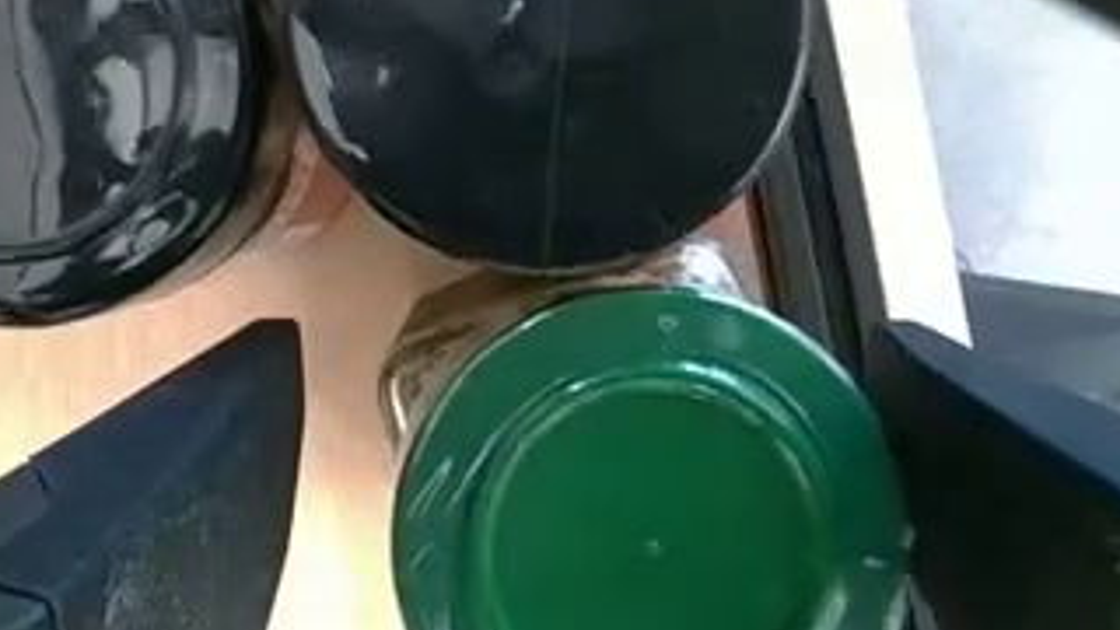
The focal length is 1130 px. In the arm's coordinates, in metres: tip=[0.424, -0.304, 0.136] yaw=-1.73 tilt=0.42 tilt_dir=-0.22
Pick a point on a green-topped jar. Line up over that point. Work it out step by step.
Green-topped jar: at (645, 537)
Going straight down, the gripper lands at: (586, 361)
Offset right in the image ≈ 0.002 m
Offset up in the image ≈ -0.013 m
Image right, in the arm's axes = (cos(yaw), sin(yaw)) = (cos(-1.73), sin(-1.73)) = (-0.159, -0.987)
Image up, in the arm's axes = (-sin(yaw), cos(yaw)) = (0.987, -0.159)
Move = offset right · image right + offset up · image up = 0.002 · (-0.159, -0.987) + (-0.013) · (0.987, -0.159) = (-0.013, 0.000) m
Target = tip + move = (0.424, -0.304) + (-0.013, 0.000) = (0.411, -0.304) m
Length of the move = √((-0.013)² + 0.000²) = 0.013 m
Already lined up (within 0.02 m)? 0.013 < 0.02, so yes
